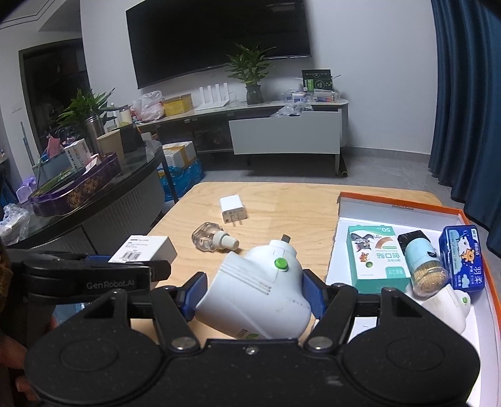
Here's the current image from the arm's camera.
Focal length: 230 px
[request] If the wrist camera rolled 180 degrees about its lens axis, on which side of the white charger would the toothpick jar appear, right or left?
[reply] left
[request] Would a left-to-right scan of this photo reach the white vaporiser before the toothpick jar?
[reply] yes
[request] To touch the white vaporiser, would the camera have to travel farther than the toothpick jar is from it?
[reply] no
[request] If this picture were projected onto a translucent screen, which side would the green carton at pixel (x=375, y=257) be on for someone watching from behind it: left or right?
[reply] left
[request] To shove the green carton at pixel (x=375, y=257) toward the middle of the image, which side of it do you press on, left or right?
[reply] right
